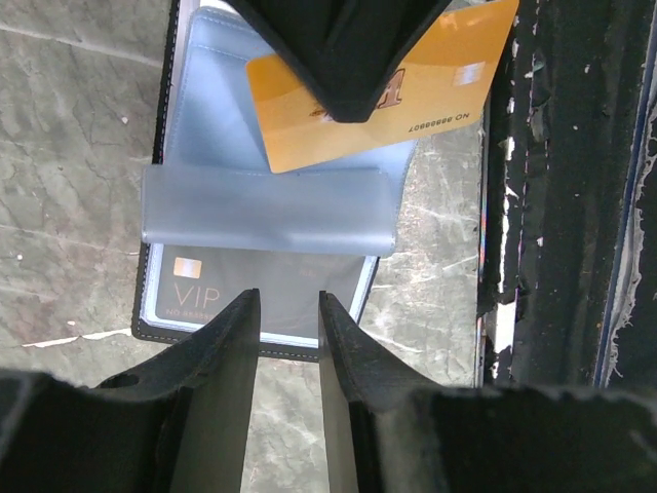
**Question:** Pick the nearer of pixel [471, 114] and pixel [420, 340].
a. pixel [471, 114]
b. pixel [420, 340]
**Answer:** a.

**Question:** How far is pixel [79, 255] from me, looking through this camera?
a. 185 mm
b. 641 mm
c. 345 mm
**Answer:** a.

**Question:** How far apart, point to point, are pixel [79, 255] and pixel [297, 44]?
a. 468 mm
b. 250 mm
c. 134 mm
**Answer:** c.

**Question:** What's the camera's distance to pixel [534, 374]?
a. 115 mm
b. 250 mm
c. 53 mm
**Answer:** b.

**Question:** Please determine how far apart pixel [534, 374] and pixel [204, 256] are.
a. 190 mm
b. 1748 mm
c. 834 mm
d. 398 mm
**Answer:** a.

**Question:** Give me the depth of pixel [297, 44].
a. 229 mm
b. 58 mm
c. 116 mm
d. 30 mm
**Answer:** c.

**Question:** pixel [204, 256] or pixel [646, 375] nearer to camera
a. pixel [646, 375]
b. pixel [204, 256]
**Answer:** b.

